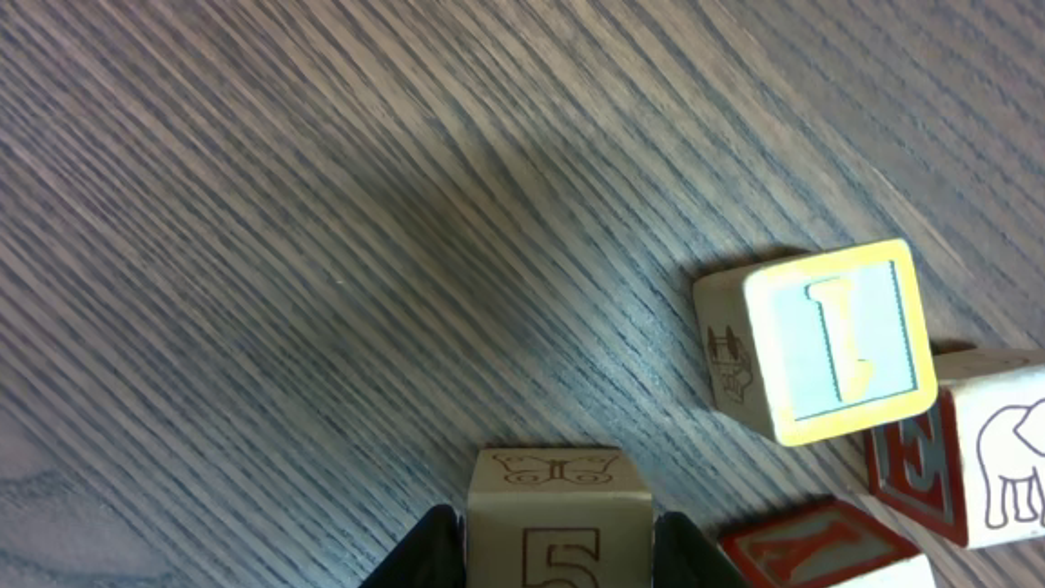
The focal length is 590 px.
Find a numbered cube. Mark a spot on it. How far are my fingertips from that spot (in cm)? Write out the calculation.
Where the fingertips would meet: at (572, 540), depth ≈ 9.5 cm
Numbered cube: at (810, 318), depth ≈ 9.6 cm
Ahead = object depth − fingertip depth = 9.6 − 9.5 = 0.1 cm
Right of the fingertips ≈ 3.9 cm
Down from the fingertips ≈ -3.6 cm
Straight-line distance = √(ahead² + right² + down²) = √(0.1² + 3.9² + (-3.6)²) = 5.3 cm
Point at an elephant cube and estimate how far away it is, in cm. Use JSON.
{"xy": [1000, 469], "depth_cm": 9.9}
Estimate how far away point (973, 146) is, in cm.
12.9
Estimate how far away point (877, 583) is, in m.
0.099
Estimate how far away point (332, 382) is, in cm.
11.9
